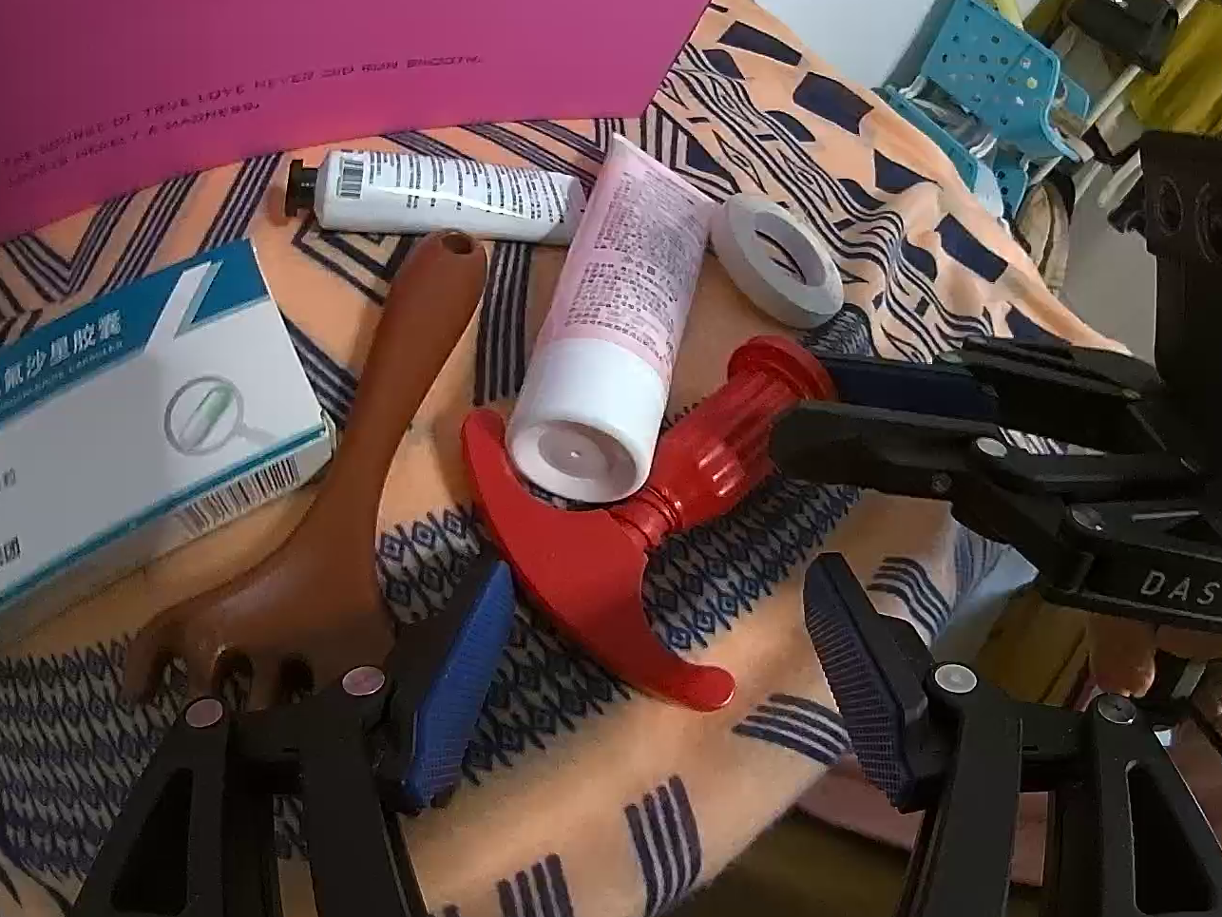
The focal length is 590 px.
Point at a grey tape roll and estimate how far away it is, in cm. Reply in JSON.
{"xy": [781, 258], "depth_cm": 21.4}
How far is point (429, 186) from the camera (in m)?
0.154
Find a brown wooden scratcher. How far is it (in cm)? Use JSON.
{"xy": [353, 468], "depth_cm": 11.2}
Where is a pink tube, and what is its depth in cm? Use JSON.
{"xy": [621, 307], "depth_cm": 13.9}
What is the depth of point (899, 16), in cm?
65.9
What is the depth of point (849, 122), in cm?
36.7
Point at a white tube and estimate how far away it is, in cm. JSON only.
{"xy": [439, 197], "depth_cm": 15.6}
